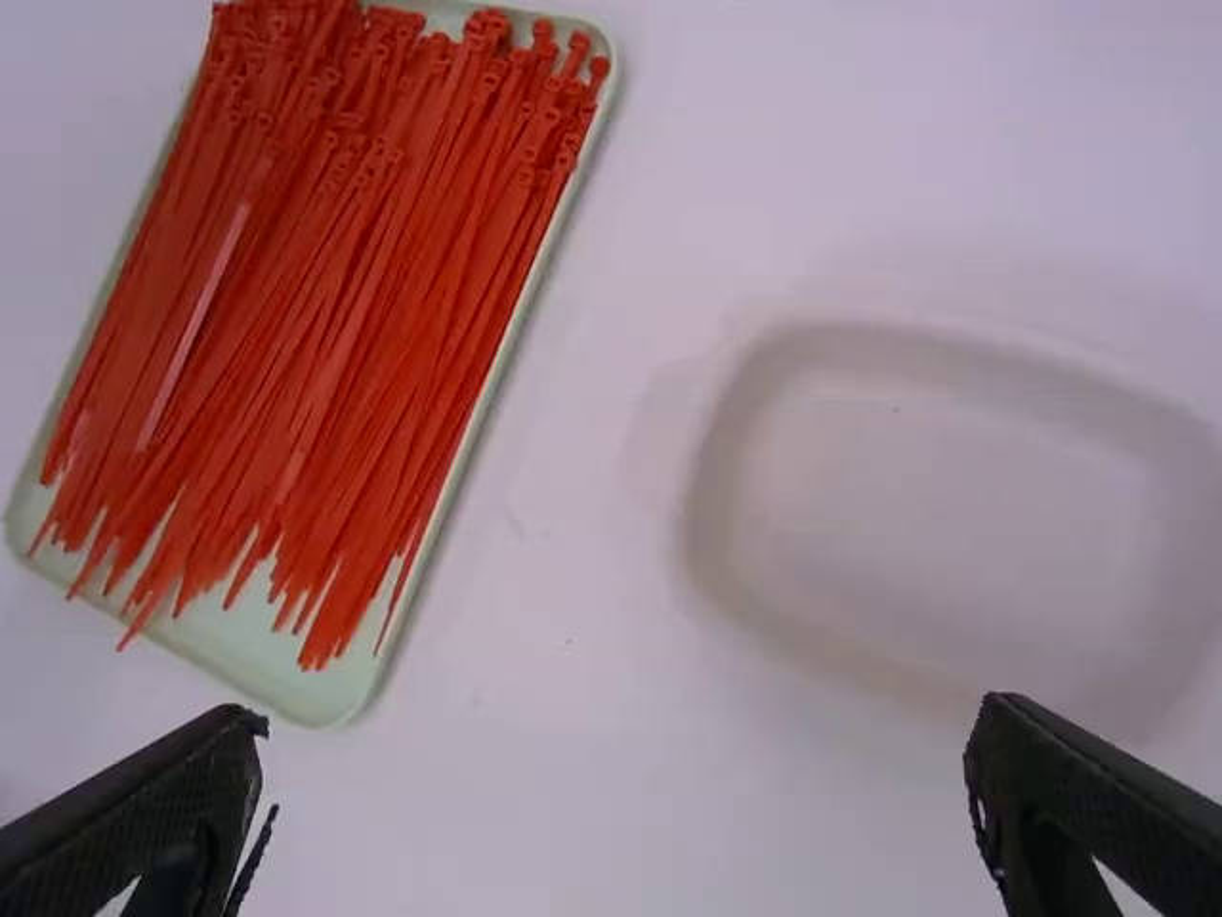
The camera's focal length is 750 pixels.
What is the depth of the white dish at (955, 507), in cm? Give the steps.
True span ≈ 15.4 cm
Opposite edges: (930, 709), (987, 329)
Apparent span = √((987 − 930)² + (709 − 329)²) = 384 px
Distance = focal length × true span ÷ apparent span = 750 × 15.4 ÷ 384 = 30.1 cm
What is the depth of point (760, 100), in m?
0.352
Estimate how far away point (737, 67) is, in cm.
35.8
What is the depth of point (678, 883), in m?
0.304
